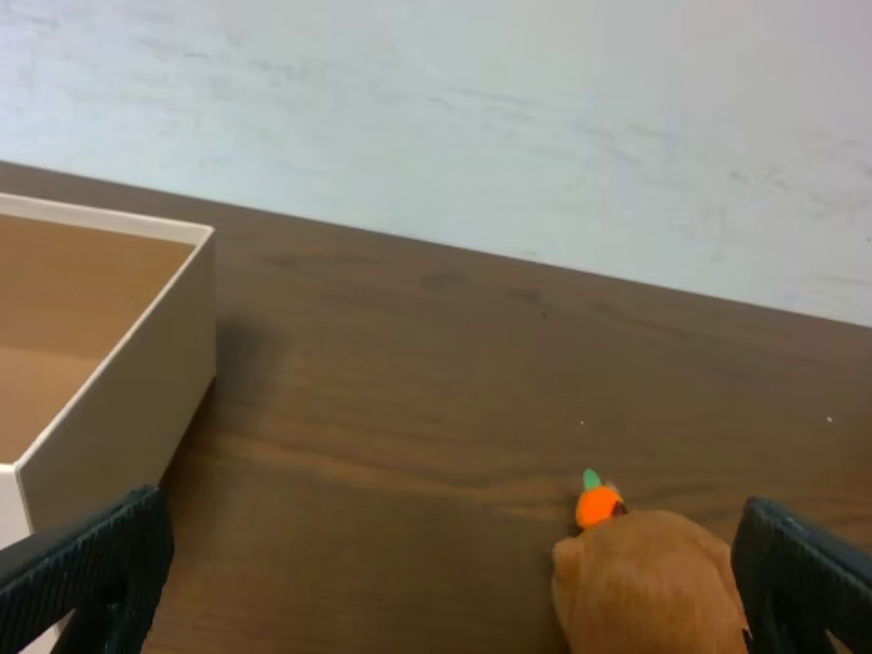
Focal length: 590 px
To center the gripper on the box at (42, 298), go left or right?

left

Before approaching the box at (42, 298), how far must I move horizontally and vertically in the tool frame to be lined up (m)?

left by 0.232 m, down by 0.055 m

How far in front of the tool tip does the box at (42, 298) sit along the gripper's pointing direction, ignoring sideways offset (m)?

0.238 m

